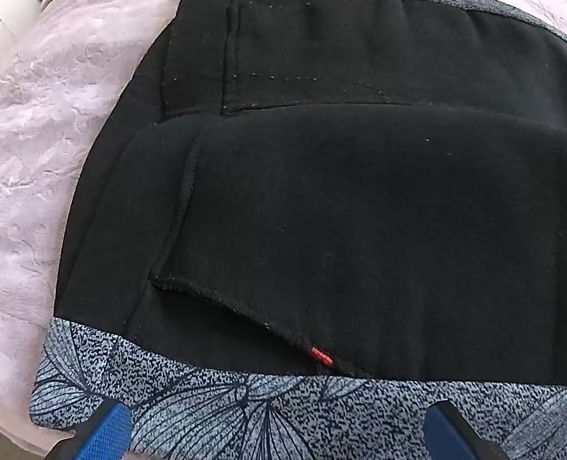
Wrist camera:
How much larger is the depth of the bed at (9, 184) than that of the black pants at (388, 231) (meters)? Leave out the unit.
0.069
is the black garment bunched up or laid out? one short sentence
It is laid out mostly flat.
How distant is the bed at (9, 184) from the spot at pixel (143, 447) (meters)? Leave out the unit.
0.217
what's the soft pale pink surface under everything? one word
Blanket
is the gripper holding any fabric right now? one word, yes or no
No
